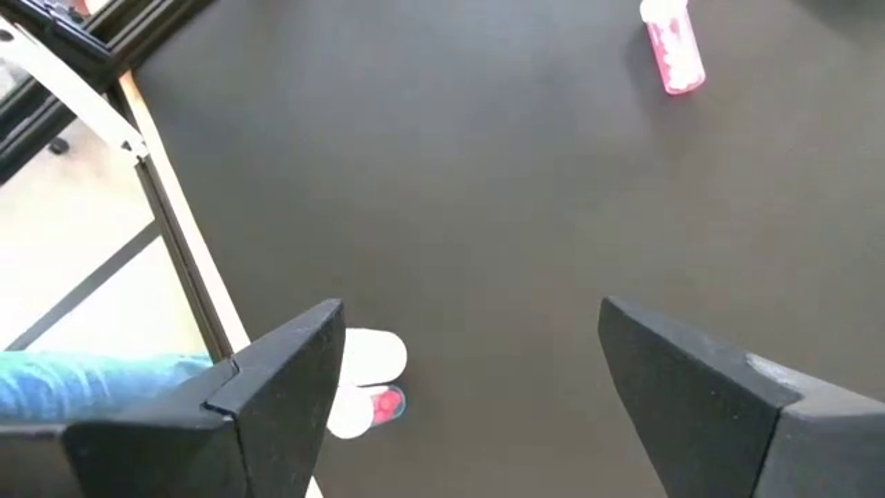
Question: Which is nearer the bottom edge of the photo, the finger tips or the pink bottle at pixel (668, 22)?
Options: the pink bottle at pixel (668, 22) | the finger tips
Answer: the finger tips

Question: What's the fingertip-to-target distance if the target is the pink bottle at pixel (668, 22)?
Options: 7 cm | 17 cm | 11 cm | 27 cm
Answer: 27 cm

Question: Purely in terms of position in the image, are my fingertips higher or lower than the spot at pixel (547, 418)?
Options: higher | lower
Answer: higher

